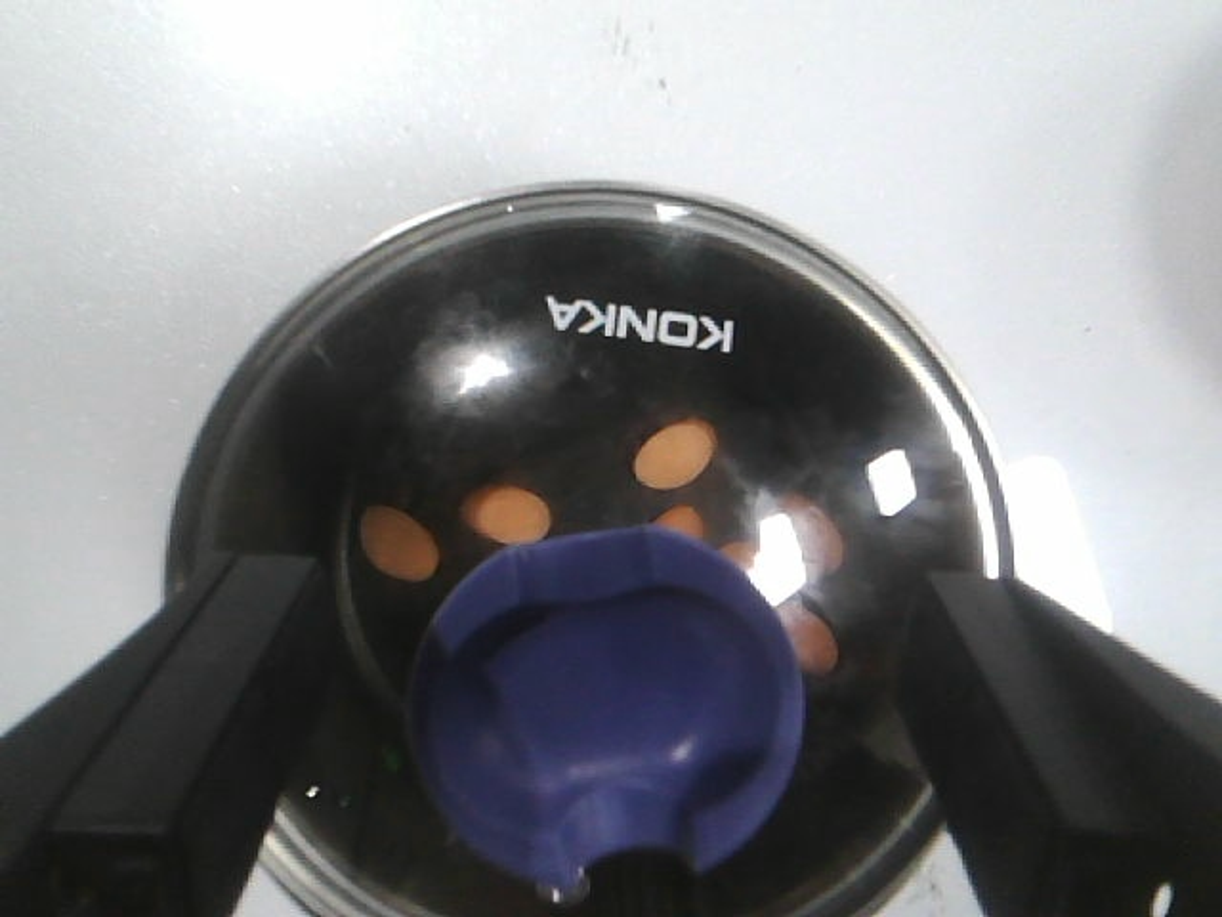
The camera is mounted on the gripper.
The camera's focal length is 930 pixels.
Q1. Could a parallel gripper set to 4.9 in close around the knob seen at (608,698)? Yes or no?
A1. Yes.

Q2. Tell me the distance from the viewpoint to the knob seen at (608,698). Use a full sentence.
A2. The knob seen at (608,698) is at a depth of 0.147 m.

